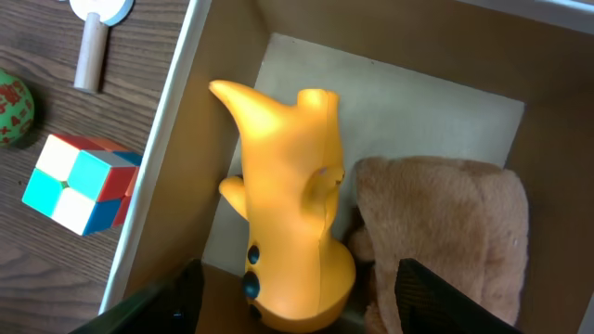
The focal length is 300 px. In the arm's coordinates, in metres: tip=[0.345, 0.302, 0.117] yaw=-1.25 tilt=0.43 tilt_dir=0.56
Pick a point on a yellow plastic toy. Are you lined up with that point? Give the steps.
Yellow plastic toy: at (288, 194)
Spot straight below the gripper: (307, 232)
Error right in the picture ≈ -0.009 m
Error up in the picture ≈ 0.020 m
Picture right, in the arm's axes = (cos(yaw), sin(yaw)) = (cos(-1.25), sin(-1.25)) = (0.315, -0.949)
Picture up, in the arm's axes = (-sin(yaw), cos(yaw)) = (0.949, 0.315)
Move = error right × picture right + error up × picture up = -0.009 × (0.315, -0.949) + 0.020 × (0.949, 0.315) = (0.016, 0.015) m
New position = tip + move = (0.345, 0.302) + (0.016, 0.015) = (0.361, 0.317) m
Distance to move = √(0.016² + 0.015²) = 0.022 m
Lined up (within 0.02 m)? 0.022 ≥ 0.02, so no
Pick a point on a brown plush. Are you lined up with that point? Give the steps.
Brown plush: at (445, 231)
Spot straight below the gripper: (307, 232)
Error right in the picture ≈ 0.060 m
Error up in the picture ≈ 0.007 m
Picture right, in the arm's axes = (cos(yaw), sin(yaw)) = (cos(-1.25), sin(-1.25)) = (0.315, -0.949)
Picture up, in the arm's axes = (-sin(yaw), cos(yaw)) = (0.949, 0.315)
Move = error right × picture right + error up × picture up = 0.060 × (0.315, -0.949) + 0.007 × (0.949, 0.315) = (0.026, -0.055) m
New position = tip + move = (0.345, 0.302) + (0.026, -0.055) = (0.371, 0.247) m
Distance to move = √(0.026² + (-0.055)²) = 0.061 m
Lined up (within 0.02 m)? 0.061 ≥ 0.02, so no
